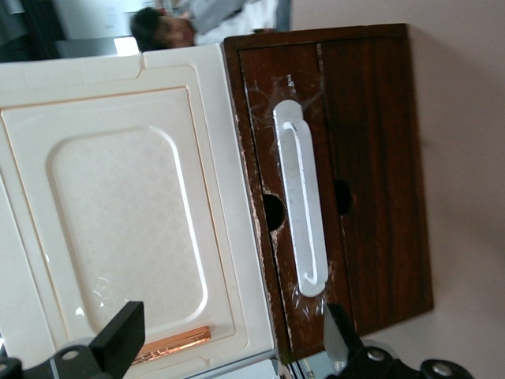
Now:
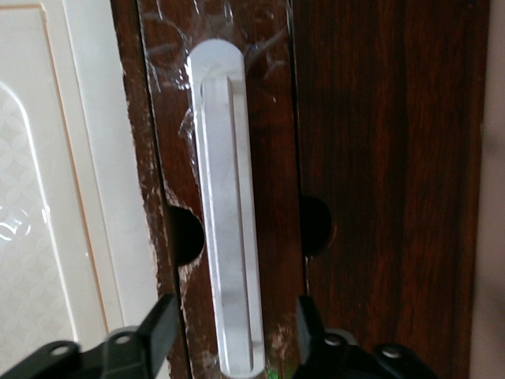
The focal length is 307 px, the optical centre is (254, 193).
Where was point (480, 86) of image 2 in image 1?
[415, 113]
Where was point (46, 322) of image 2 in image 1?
[185, 283]
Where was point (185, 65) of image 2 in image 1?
[271, 114]
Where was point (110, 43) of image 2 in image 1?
[226, 104]
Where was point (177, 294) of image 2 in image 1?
[271, 248]
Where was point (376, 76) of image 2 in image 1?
[366, 112]
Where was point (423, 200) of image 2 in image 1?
[396, 176]
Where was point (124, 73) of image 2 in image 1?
[238, 120]
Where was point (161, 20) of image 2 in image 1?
[257, 91]
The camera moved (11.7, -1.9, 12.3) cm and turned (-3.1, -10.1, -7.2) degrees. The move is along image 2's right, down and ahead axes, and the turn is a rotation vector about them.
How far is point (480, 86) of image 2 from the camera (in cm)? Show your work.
Match in image 1: (415, 113)
Lens distortion: small
With the camera's turn undone = (415, 113) rotated by (3.1, 10.1, 7.2) degrees = (507, 111)
Disparity in x = 507 - 480 = 27 px
Pixels from centre = 507 - 254 = 253 px
Depth = (focal length * move right - pixels from centre * move ahead) / disparity = (307 * 11.7 - 253 * 12.3) / 27 = (3591.9 - 3111.9) / 27 = 480 / 27 = 17.8 cm
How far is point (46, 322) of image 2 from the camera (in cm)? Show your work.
Match in image 1: (185, 283)
Lens distortion: small
With the camera's turn undone = (185, 283) rotated by (3.1, 10.1, 7.2) degrees = (231, 258)
Disparity in x = 231 - 46 = 185 px
Pixels from centre = 231 - 254 = -23 px
Depth = (focal length * move right - pixels from centre * move ahead) / disparity = (307 * 11.7 - (-23) * 12.3) / 185 = (3591.9 - (-282.9)) / 185 = 3874.8 / 185 = 20.9 cm
